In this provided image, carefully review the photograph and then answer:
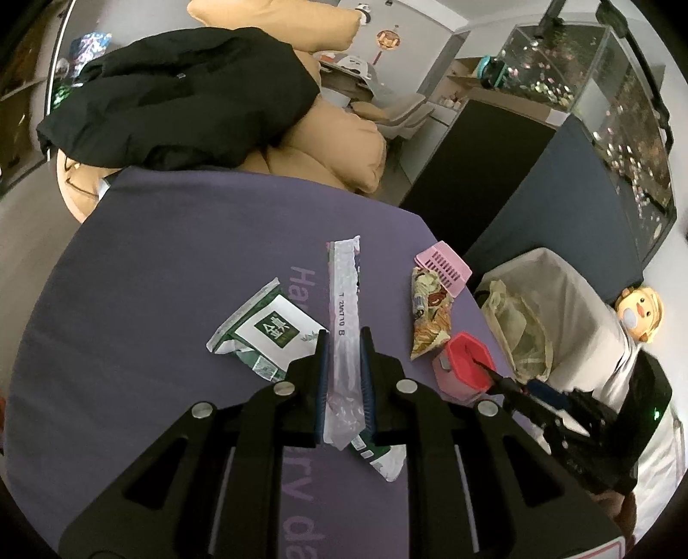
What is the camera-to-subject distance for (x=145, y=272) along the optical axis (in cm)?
19.4

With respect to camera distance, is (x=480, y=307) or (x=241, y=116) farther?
(x=480, y=307)

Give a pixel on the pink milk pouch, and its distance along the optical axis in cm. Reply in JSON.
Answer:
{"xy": [343, 327], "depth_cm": 11.3}

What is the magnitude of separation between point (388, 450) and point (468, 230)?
20.47 inches

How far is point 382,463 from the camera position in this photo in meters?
0.140

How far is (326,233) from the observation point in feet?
1.117

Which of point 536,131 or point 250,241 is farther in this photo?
point 536,131

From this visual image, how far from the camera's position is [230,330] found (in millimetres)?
168

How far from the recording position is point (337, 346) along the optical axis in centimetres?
10.9

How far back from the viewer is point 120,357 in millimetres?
136

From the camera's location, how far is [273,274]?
25.7cm

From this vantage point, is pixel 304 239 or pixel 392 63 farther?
pixel 392 63

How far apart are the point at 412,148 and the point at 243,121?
281.9cm

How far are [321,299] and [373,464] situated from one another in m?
0.160

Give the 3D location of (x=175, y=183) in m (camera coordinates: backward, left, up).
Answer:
(-0.287, 0.222, 0.122)

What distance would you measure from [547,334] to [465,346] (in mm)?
320

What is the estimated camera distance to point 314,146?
1.793 ft

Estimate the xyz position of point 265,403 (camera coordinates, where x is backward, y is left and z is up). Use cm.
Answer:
(-6.9, 2.2, -3.8)
